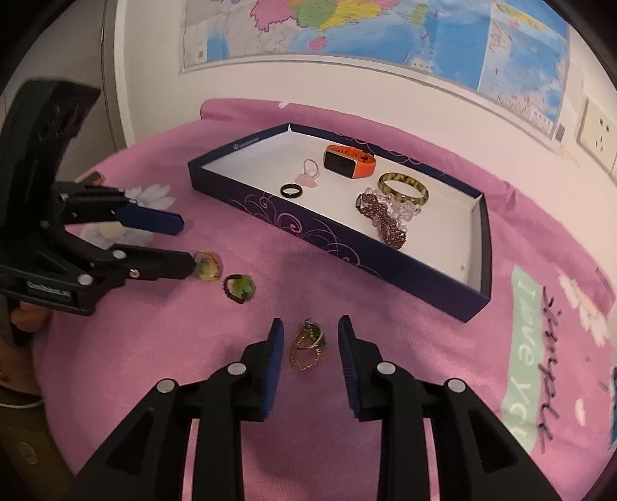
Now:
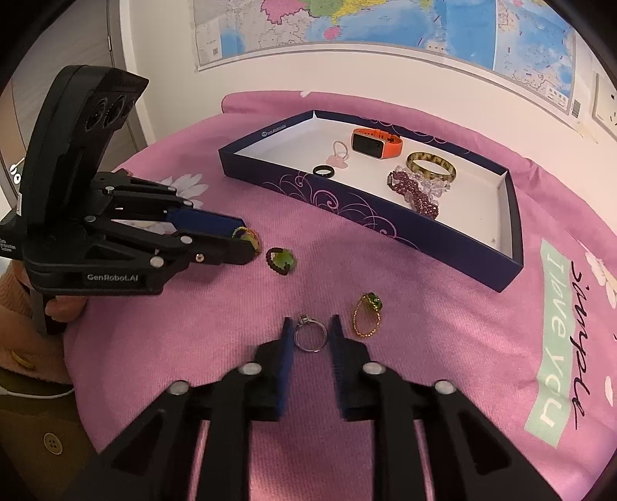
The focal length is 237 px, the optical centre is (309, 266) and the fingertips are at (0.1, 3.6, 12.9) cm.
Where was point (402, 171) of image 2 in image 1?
[371, 194]
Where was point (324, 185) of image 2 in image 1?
[288, 208]
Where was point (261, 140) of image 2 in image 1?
[232, 153]
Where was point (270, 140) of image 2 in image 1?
[240, 153]
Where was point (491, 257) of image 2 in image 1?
[456, 289]
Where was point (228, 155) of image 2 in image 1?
[195, 169]
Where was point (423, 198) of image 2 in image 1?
[391, 224]
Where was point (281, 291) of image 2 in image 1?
[238, 319]
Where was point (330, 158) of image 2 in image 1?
[299, 177]
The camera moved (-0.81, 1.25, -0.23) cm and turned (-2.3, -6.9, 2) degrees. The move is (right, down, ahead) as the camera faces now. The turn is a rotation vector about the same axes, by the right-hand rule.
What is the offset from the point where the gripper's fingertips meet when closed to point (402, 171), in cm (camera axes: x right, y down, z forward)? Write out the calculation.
In image 1: (371, 194)
Lens distortion: too large to triangulate
Depth by eye ~ 20.8 cm
Right of the camera ~ 9.1 cm
Down from the camera ~ -9.4 cm
From the fingertips = (right, down, depth) - fingertips = (9.1, -9.4, 20.8) - (0.1, 3.6, 12.9) = (9.0, -13.0, 7.9) cm
Would the fingertips close on that exact spot? no
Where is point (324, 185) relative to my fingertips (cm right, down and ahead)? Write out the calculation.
In image 1: (288, 208)
Lens distortion: too large to triangulate
Depth by eye ~ 17.3 cm
Right of the camera ~ 1.1 cm
Down from the camera ~ -6.3 cm
From the fingertips = (right, down, depth) - fingertips = (1.1, -6.3, 17.3) - (0.1, 3.6, 12.9) = (1.0, -9.9, 4.4) cm
Would the fingertips close on that exact spot? no
